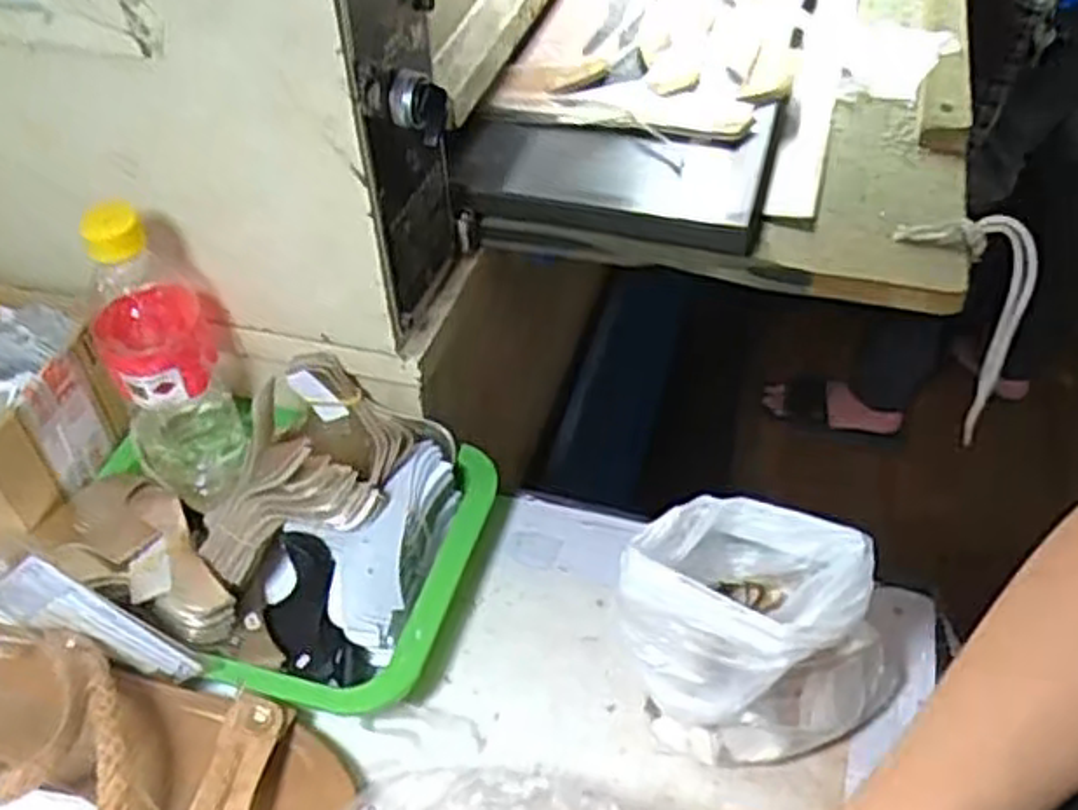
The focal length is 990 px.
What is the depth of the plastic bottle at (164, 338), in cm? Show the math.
Opposite edges: (99, 202), (219, 499)
Actual span ≈ 19.5 cm
Span in the image = sqrt((219 - 99)^2 + (499 - 202)^2) = 320 px
Depth = focal length * actual span / span in the image = 990 * 19.5 / 320 = 60.3 cm
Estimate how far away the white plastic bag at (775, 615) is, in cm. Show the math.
Opposite edges: (619, 630), (880, 631)
Actual span ≈ 13.6 cm
Span in the image = sqrt((880 - 619)^2 + (631 - 630)^2) = 261 px
Depth = focal length * actual span / span in the image = 990 * 13.6 / 261 = 51.6 cm
